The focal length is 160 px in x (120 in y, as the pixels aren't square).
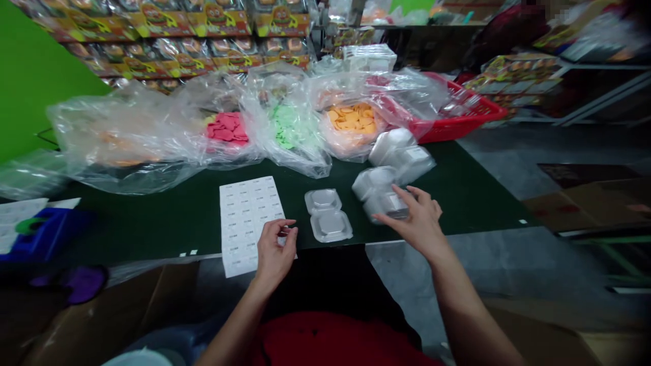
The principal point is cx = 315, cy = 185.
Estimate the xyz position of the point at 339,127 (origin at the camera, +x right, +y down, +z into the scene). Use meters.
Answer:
(0.093, -0.301, 0.635)

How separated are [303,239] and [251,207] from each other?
7.37 inches

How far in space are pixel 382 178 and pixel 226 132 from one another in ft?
1.942

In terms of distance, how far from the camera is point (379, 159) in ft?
1.718

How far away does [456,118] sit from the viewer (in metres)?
0.490

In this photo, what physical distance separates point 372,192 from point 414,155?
0.521 ft

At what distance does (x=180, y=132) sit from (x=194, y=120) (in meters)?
0.104

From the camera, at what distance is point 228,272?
0.370 m

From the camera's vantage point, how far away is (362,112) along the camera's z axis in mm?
682

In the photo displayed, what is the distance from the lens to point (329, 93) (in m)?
0.524

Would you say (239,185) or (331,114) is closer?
(239,185)

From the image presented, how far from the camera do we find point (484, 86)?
1393mm

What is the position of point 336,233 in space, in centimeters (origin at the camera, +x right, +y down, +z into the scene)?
(4.8, 15.4, 38.4)

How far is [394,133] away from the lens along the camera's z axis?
445mm

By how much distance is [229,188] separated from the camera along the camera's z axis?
0.502 metres

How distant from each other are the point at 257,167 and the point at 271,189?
0.453 ft

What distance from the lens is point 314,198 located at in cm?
42.5

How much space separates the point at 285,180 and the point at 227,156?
0.204 meters

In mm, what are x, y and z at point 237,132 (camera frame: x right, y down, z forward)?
(-297, -262, 608)
